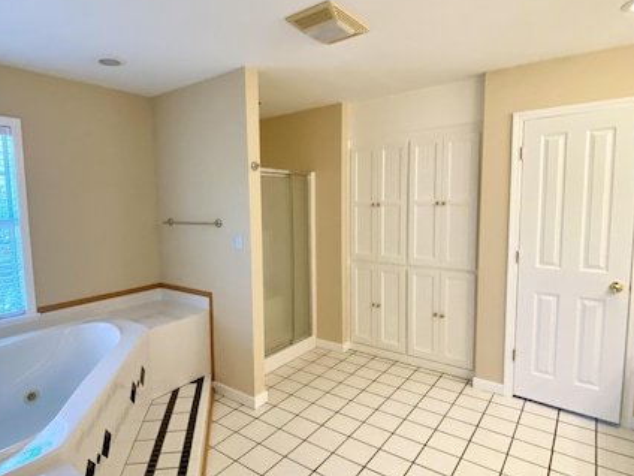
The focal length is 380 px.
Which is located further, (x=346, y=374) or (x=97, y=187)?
(x=346, y=374)

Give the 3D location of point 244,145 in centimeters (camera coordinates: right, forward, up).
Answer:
(-49, 246, 60)

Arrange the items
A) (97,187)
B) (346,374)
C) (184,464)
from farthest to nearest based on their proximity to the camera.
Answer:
1. (346,374)
2. (97,187)
3. (184,464)

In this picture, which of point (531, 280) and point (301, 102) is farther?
point (301, 102)

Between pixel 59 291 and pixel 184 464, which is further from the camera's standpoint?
pixel 59 291

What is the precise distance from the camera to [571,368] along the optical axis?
2.65 meters

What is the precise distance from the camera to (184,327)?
2.68 m

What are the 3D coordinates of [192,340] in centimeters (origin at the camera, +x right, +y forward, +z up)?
(-94, 273, -76)

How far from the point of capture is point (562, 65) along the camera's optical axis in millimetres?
2534

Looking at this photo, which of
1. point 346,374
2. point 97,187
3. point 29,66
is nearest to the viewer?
point 29,66

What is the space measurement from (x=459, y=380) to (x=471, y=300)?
0.64m

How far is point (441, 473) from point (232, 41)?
2.51 meters

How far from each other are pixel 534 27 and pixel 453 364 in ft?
7.68

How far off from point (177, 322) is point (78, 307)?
2.47ft

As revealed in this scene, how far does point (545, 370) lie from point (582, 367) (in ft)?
0.67

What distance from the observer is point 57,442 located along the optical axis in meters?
1.25

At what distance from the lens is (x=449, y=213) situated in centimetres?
310

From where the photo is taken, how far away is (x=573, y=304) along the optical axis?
2622mm

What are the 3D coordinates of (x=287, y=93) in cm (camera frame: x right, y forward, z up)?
(-26, 307, 116)

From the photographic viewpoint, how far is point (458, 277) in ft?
10.2

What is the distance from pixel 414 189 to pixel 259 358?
5.95 ft

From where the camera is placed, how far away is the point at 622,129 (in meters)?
2.41

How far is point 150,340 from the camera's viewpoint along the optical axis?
2.46m
